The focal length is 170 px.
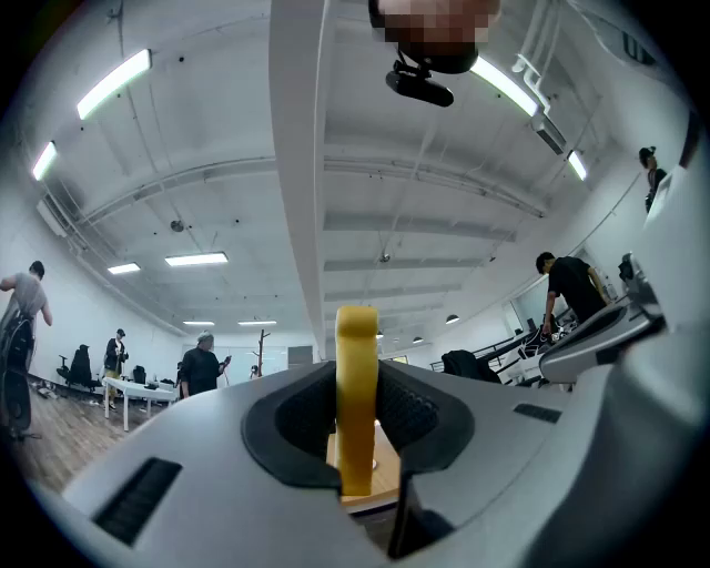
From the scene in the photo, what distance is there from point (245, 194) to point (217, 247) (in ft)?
5.132

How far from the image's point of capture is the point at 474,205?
9.828ft

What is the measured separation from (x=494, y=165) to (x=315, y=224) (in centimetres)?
315.4

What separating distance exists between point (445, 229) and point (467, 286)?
403.9 cm

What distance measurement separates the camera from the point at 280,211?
2639mm

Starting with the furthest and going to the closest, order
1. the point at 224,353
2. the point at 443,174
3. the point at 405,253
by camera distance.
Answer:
1. the point at 224,353
2. the point at 405,253
3. the point at 443,174

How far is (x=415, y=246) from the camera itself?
400.7 cm

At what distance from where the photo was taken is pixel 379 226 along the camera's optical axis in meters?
3.162

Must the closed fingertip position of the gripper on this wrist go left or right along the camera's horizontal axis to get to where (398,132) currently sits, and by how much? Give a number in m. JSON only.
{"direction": "right", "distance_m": 0.535}

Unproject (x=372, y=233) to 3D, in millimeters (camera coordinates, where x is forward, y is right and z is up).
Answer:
(3490, 375, 1036)

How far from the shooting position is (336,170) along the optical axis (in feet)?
6.373

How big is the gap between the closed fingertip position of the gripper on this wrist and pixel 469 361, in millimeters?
1675

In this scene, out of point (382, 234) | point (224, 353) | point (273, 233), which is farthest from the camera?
point (224, 353)

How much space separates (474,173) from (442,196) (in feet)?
2.419

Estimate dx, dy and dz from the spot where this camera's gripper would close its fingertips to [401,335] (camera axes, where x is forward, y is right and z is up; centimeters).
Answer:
(730.2, 213.9, -244.1)

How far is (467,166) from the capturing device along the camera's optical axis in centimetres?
205.5

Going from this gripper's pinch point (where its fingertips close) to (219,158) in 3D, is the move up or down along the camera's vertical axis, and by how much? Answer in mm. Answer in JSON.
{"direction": "up", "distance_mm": 1573}

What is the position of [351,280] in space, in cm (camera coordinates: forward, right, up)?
(490.2, -10.4, 5.2)

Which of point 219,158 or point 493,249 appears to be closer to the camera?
point 219,158

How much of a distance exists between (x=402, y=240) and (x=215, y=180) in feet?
11.930

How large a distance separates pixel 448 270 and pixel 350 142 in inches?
195.64

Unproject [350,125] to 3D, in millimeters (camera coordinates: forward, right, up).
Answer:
(1520, -53, 1804)

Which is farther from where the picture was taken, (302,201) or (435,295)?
(435,295)

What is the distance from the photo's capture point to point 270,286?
450.0 centimetres

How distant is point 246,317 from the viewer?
234.19 inches

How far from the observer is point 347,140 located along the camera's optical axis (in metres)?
1.662

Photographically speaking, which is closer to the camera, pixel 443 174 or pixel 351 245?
pixel 443 174
